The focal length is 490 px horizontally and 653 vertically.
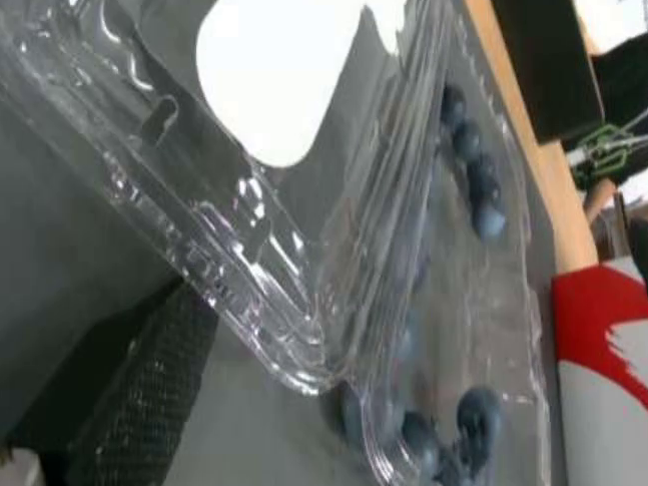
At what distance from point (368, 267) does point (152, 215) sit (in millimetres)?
86

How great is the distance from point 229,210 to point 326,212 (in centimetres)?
4.3

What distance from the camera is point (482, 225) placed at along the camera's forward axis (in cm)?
26.1

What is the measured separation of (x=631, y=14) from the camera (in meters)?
2.271

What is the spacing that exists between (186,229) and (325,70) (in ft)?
0.292

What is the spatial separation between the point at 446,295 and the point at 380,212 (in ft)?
0.197

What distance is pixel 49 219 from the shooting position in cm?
10.1

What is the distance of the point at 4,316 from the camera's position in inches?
3.65

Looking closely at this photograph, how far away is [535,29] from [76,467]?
1.769ft

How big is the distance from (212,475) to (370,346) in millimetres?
68

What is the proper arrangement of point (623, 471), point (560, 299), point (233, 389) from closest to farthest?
point (233, 389) → point (623, 471) → point (560, 299)

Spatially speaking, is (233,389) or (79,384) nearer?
(79,384)

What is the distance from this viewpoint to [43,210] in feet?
0.331

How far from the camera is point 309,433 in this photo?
14.8 centimetres

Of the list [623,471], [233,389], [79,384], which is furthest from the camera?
[623,471]

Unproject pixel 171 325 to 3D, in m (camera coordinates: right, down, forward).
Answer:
(-0.029, 0.012, 0.099)

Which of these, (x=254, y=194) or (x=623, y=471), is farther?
(x=623, y=471)

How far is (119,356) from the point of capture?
87 millimetres

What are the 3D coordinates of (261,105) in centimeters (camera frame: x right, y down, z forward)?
(-1.9, -3.3, 15.7)

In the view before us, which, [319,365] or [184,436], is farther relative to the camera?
[319,365]

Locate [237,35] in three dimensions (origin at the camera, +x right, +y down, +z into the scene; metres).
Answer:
(-0.027, -0.049, 0.155)

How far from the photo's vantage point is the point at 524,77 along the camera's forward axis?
52.9 cm

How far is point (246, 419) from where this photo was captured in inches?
5.16
